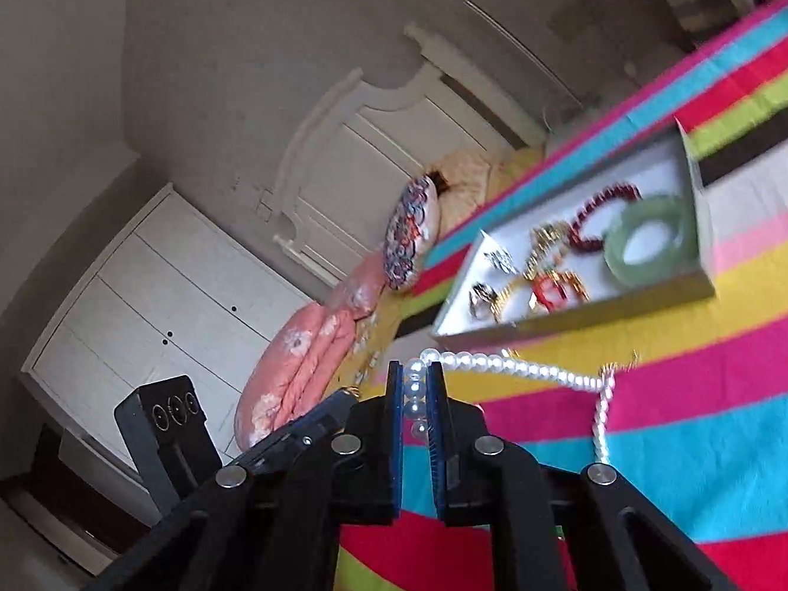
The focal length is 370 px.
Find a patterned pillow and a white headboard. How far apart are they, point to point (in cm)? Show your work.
Patterned pillow: at (411, 231), depth ≈ 103.9 cm
White headboard: at (352, 155), depth ≈ 142.9 cm
Offset in the image plane ≈ 44.7 cm
Depth offset = 142.9 - 103.9 = 39.0 cm
Total distance = √(offset in the image plane² + depth offset²) = √(44.7² + 39.0²) = 59.3 cm
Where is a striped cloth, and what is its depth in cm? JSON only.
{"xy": [700, 420], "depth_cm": 13.0}
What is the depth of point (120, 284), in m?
1.821
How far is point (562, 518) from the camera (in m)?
0.062
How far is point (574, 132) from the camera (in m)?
0.840
